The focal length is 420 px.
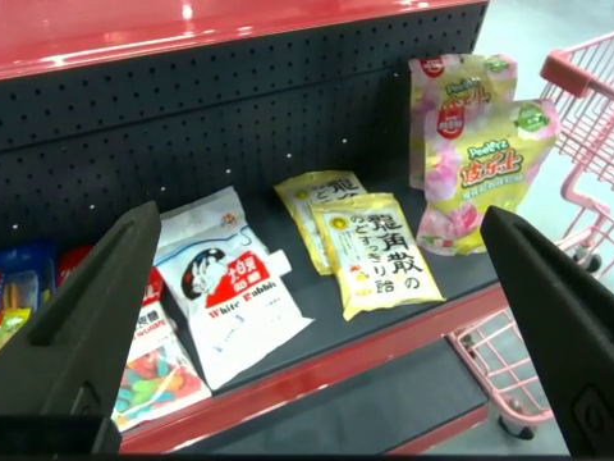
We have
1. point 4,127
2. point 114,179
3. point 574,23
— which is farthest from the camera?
point 574,23

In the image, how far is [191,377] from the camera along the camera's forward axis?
0.448 m

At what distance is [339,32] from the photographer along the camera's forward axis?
1.794 ft

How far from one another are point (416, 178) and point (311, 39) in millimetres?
268

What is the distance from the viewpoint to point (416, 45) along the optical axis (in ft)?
1.988

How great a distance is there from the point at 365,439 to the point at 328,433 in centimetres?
7.2

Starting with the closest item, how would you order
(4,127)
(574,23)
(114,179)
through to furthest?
1. (4,127)
2. (114,179)
3. (574,23)

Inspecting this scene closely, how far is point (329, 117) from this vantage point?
0.623 meters

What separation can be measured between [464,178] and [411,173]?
152mm

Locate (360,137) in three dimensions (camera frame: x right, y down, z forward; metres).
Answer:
(0.083, -0.147, 0.674)

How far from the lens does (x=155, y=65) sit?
475 millimetres

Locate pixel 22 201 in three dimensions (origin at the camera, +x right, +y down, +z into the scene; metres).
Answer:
(-0.354, -0.036, 0.507)

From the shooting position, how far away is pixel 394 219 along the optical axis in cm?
60.7

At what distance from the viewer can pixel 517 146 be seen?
0.520m

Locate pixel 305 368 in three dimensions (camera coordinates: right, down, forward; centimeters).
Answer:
(-0.3, 16.1, 48.8)

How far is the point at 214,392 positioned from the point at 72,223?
0.997ft

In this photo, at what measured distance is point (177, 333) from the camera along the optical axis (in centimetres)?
48.6

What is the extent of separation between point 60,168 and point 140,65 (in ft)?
0.528

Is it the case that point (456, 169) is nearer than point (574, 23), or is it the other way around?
point (456, 169)

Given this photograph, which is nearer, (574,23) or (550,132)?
(550,132)

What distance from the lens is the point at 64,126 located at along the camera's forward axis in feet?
1.555

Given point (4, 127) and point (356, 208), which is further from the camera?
point (356, 208)

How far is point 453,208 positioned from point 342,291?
177 mm
